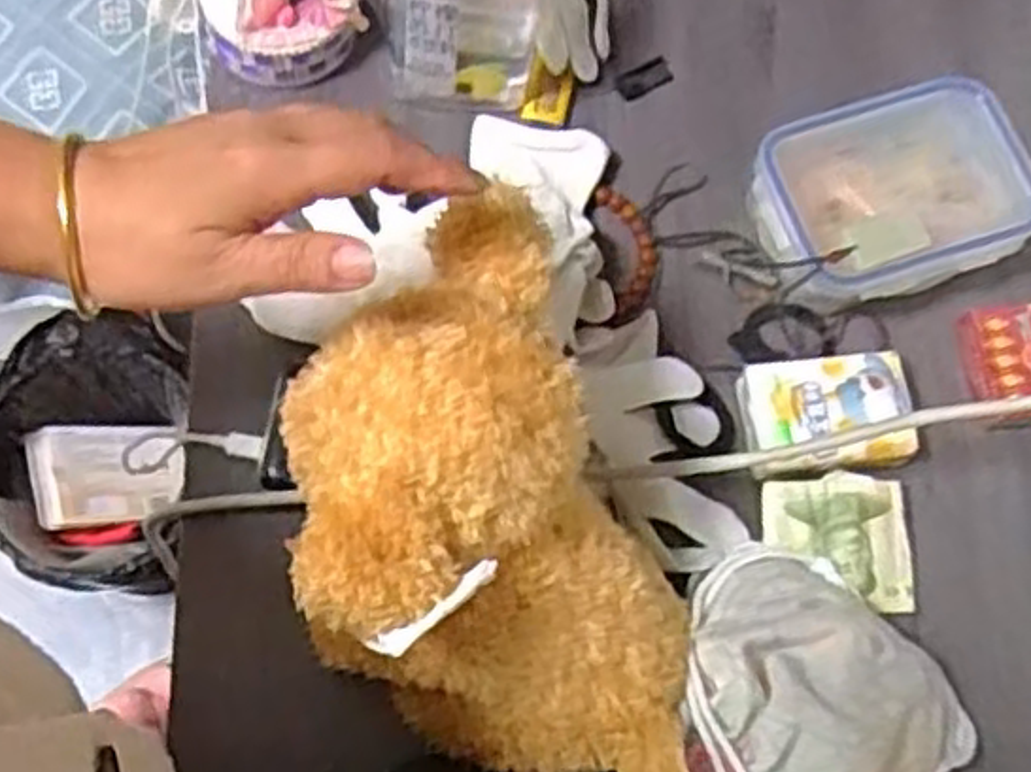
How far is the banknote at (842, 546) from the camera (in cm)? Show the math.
Opposite edges: (762, 540), (911, 540)
Actual size ≈ 7.1 cm
Apparent size = 911 − 762 = 149 px
Focal length ≈ 1180 px
Distance from the camera = focal length × actual size / apparent size = 1180 × 7.1 / 149 = 56.2 cm
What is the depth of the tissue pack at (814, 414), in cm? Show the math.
Opposite edges: (740, 421), (913, 404)
Actual size ≈ 8.5 cm
Apparent size = √((913 − 740)² + (421 − 404)²) = 174 px
Distance from the camera = focal length × actual size / apparent size = 1180 × 8.5 / 174 = 57.6 cm
